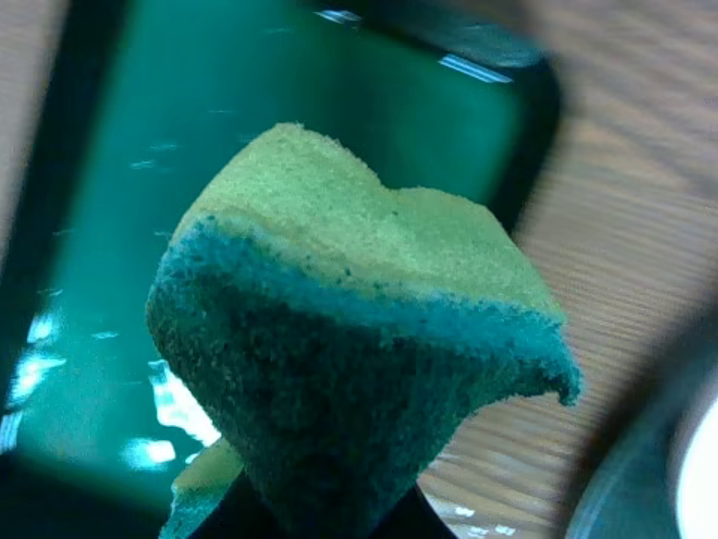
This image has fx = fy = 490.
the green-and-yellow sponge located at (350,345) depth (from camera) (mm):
59
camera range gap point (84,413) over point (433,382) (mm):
165
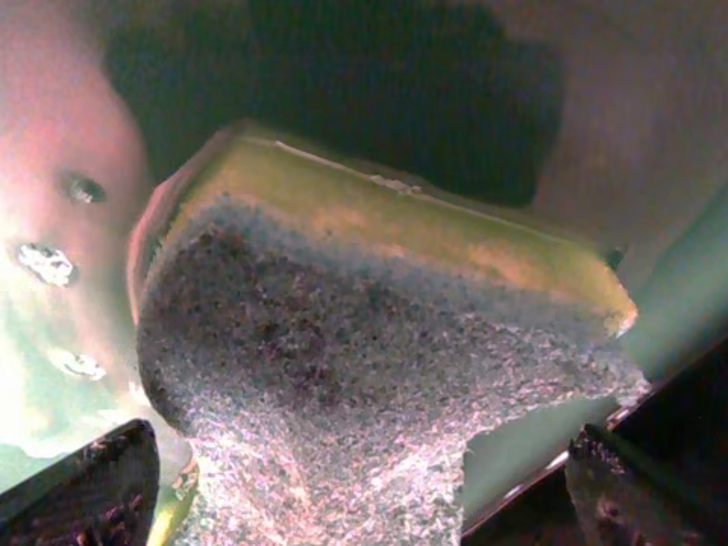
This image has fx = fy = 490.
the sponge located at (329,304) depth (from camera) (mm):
59
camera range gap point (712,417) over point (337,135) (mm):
22
